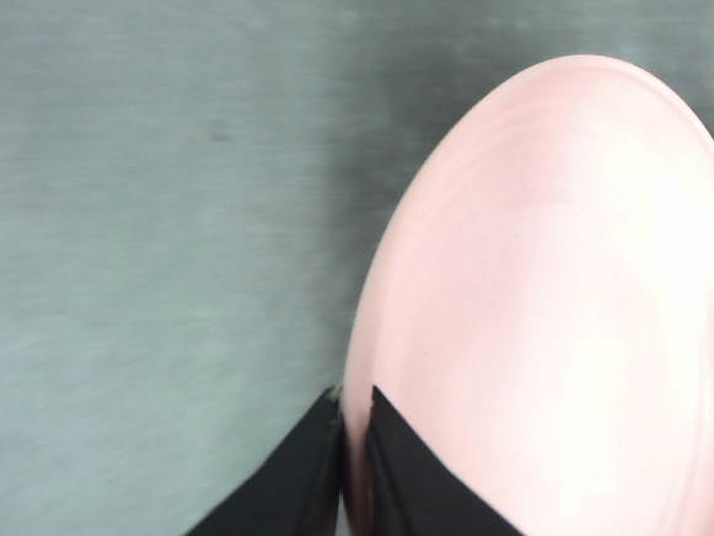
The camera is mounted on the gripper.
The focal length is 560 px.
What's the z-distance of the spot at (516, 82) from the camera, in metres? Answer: The camera is 0.173 metres from the spot at (516, 82).
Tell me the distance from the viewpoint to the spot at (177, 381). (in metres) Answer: Close to 0.363 metres.
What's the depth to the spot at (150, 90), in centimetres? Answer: Roughly 39.2 centimetres from the viewpoint.
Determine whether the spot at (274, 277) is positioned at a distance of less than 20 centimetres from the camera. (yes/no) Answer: No
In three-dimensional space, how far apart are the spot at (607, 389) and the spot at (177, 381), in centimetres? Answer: Just about 26.5 centimetres.
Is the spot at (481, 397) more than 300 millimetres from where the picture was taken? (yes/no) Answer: No
